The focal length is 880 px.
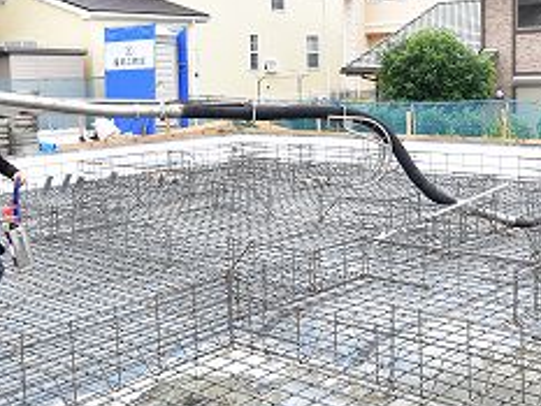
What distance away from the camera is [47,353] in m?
5.14

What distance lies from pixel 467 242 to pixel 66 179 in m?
5.03

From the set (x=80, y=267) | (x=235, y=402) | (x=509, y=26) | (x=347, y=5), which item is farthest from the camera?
(x=347, y=5)

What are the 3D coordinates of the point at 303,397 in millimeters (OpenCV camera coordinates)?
(168, 985, 4525)

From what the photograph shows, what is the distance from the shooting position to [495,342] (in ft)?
16.7

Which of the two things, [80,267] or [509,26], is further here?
[509,26]

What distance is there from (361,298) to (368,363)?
3.69 feet

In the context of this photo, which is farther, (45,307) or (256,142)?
(256,142)

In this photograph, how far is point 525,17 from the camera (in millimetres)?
18334

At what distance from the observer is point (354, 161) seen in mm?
11874

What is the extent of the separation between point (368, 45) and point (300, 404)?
2809 centimetres

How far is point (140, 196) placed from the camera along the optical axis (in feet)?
32.4

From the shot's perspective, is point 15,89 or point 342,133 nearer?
point 342,133

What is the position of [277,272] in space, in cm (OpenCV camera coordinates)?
(6, 51, 651)

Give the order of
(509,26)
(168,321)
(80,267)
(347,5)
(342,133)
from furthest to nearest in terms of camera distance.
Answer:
(347,5), (509,26), (342,133), (80,267), (168,321)

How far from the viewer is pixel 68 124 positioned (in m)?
19.1

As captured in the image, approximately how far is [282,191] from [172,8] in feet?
43.5

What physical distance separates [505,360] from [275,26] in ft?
73.0

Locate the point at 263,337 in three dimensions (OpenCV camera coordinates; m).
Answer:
(-0.04, 0.81, 5.35)

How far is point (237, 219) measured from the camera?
8.75 metres

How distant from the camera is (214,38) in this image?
79.5ft

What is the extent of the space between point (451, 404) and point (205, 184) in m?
6.56

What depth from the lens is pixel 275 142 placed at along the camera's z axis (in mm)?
13088
